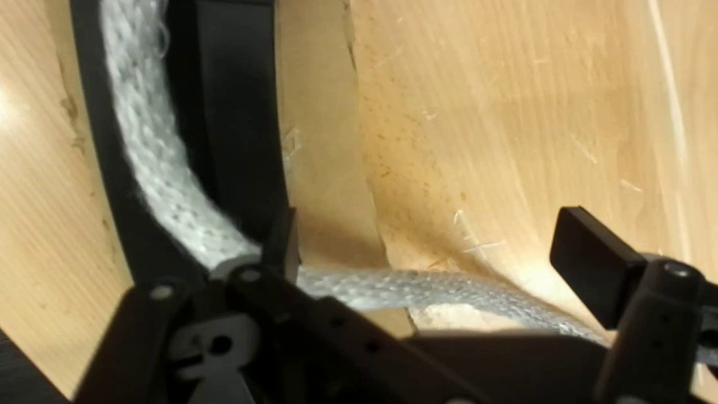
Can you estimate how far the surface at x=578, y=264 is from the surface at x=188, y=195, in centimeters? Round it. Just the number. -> 13
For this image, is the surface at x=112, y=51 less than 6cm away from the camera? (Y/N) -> N.
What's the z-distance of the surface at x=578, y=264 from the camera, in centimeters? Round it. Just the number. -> 15
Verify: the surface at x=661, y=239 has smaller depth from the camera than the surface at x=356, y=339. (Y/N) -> N.
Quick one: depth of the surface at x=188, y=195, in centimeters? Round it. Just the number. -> 17
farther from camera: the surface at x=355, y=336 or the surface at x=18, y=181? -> surface at x=18, y=181
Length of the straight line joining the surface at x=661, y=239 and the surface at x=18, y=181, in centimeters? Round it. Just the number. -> 38
